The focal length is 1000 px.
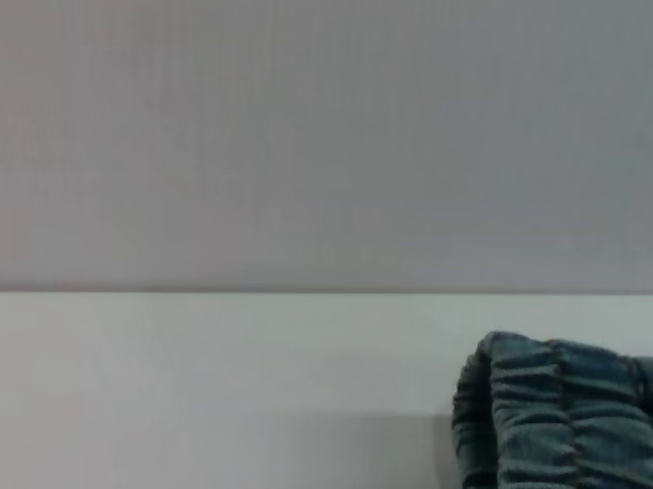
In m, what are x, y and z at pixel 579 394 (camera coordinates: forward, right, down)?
(0.285, 0.071, 0.043)

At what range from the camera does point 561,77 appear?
13.37 inches

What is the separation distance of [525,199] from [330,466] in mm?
125

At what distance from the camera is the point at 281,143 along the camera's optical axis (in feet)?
1.154

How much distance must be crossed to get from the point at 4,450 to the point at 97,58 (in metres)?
0.130

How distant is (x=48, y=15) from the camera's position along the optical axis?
1.041ft

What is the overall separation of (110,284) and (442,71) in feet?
0.505

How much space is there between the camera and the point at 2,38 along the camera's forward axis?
1.056 feet

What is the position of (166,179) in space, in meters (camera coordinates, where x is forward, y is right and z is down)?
(0.360, -0.058, -0.023)

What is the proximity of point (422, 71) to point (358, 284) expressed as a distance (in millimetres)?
97

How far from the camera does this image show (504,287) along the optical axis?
40.1cm

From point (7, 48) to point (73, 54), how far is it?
21mm

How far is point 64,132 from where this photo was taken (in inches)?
13.61

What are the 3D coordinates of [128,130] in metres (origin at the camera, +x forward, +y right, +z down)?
(0.346, -0.069, -0.040)

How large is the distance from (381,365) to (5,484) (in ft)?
0.443

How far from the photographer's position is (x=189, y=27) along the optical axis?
32.2cm

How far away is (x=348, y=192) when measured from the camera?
367 millimetres

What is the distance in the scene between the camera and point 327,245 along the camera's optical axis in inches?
15.07
